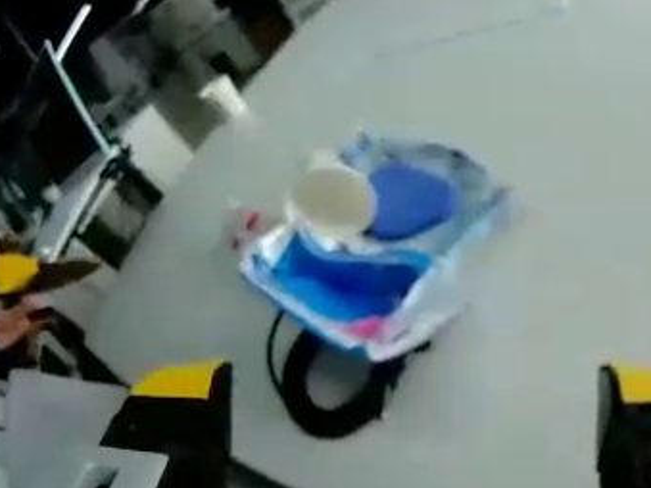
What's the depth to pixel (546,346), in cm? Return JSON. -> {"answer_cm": 21.1}
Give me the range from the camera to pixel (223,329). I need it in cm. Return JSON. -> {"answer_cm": 40.9}
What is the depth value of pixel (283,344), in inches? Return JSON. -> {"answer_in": 13.6}
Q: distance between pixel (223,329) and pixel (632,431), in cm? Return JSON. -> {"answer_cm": 38.9}
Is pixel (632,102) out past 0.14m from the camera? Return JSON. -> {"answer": true}
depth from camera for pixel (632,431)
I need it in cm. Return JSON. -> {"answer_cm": 6.2}
